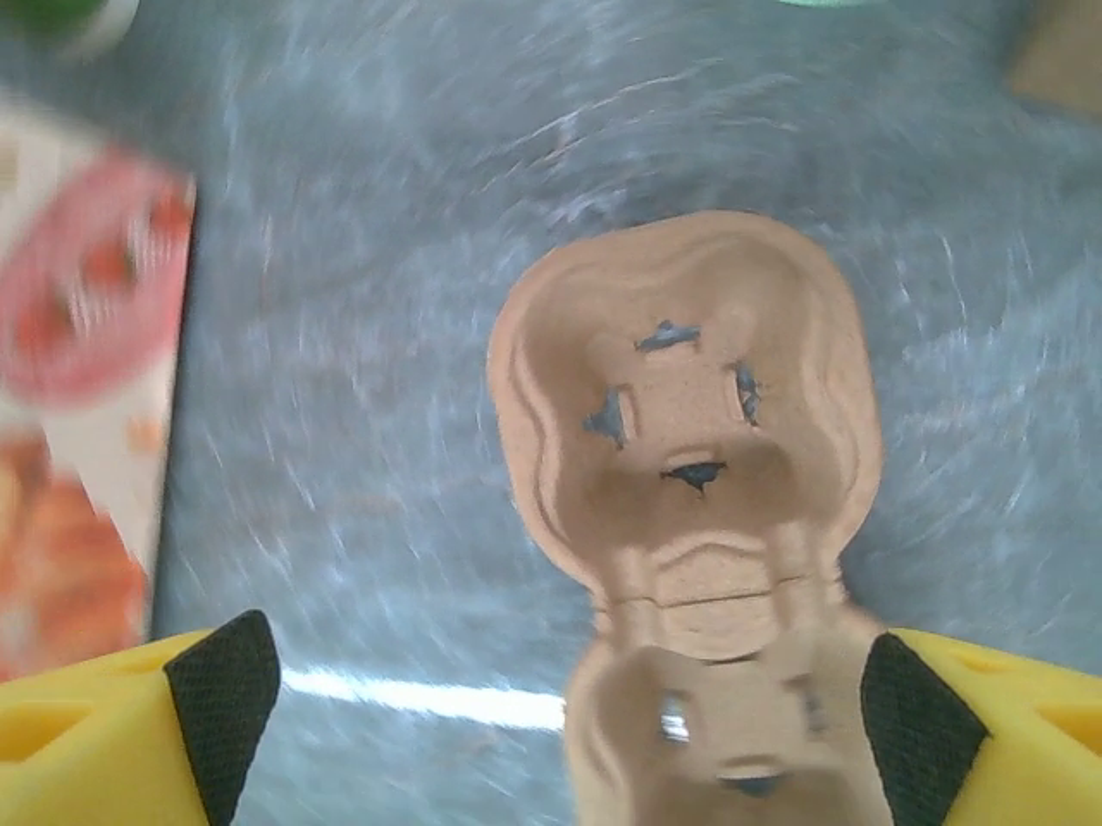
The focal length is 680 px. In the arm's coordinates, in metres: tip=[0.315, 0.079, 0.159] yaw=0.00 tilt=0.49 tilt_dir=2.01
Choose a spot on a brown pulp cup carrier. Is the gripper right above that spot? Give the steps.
Brown pulp cup carrier: pixel (682, 379)
Going straight down, the gripper lands at: (647, 514)
Offset right in the picture ≈ 0.010 m
Offset up in the picture ≈ 0.043 m
Picture right, in the arm's axes = (cos(yaw), sin(yaw)) = (cos(0.00), sin(0.00)) = (1.000, 0.000)
Picture up, in the arm's axes = (-sin(yaw), cos(yaw)) = (0.000, 1.000)
Move = offset right * picture right + offset up * picture up = 0.010 * (1.000, 0.000) + 0.043 * (0.000, 1.000) = (0.010, 0.043) m
Goal = tip + move = (0.315, 0.079) + (0.010, 0.043) = (0.325, 0.122) m
Length of the move = sqrt(0.010^2 + 0.043^2) = 0.044 m
Lined up (within 0.02 m)? 0.044 >= 0.02, so no
